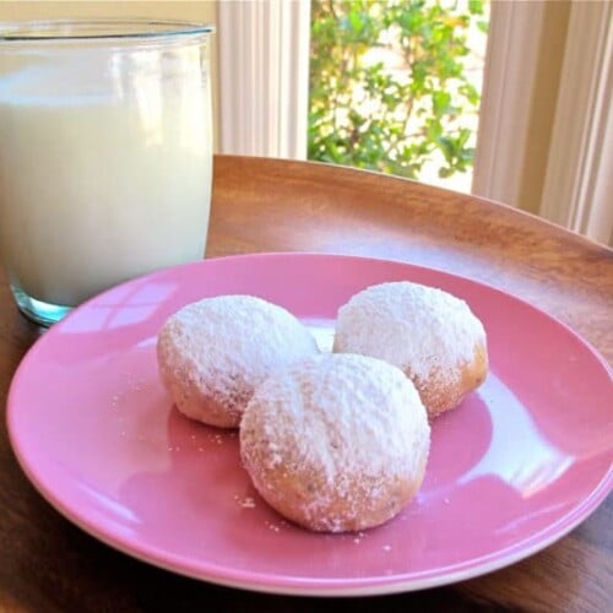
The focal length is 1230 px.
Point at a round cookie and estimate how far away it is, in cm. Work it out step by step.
Location: (336, 441)
Opposite edges: (240, 444), (429, 441)
Apparent span = sqrt((429 - 240)^2 + (444 - 441)^2) = 189 px
Real span ≈ 4.7 cm
Depth = focal length * real span / apparent span = 1230 * 4.7 / 189 = 30.6 cm
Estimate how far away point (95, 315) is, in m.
0.40
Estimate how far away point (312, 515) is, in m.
0.30
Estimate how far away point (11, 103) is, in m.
0.40
